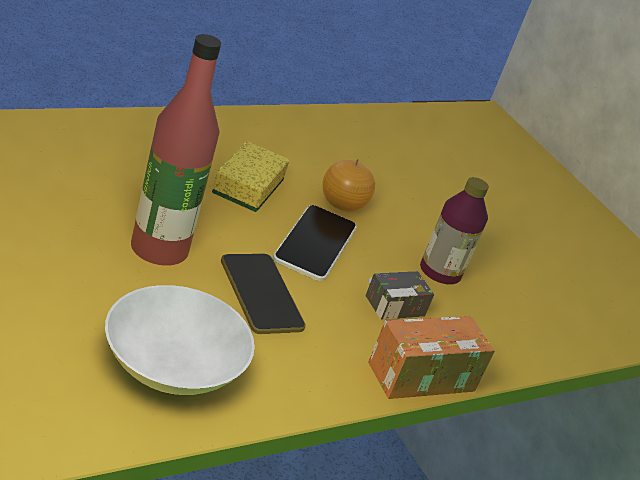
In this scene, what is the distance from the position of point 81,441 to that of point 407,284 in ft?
1.623

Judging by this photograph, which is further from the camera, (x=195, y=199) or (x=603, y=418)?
(x=603, y=418)

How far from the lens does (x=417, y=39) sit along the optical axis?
4211 mm

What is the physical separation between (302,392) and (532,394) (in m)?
0.327

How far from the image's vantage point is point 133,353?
3.961 ft

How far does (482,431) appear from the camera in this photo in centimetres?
213.7

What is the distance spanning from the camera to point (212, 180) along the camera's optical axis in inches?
60.81

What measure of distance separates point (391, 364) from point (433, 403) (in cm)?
7.6

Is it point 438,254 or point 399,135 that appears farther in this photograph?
point 399,135

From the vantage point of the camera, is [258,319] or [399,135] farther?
[399,135]

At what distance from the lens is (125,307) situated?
1.218 m

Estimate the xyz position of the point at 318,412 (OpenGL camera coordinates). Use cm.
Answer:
(-0.2, -19.7, -122.1)

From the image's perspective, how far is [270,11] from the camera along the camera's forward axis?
4042mm

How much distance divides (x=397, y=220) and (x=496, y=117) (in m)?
0.473

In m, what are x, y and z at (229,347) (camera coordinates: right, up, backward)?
(-0.105, -0.124, -1.237)

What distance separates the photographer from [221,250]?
4.647ft

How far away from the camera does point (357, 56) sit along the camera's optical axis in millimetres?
3932

